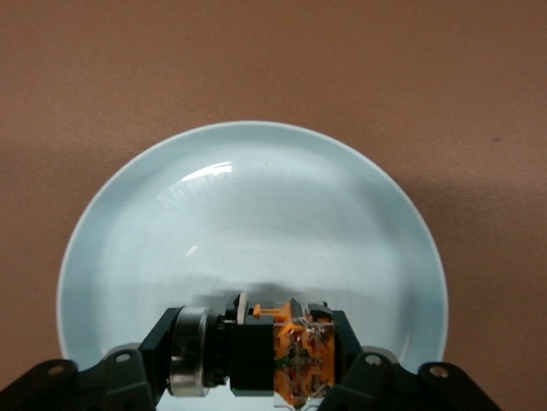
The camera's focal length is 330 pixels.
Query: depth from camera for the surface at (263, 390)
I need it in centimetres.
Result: 12.3 cm
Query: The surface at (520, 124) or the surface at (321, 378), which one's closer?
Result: The surface at (321, 378)
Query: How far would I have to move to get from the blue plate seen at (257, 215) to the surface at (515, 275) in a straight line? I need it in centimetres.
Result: 13.9 cm
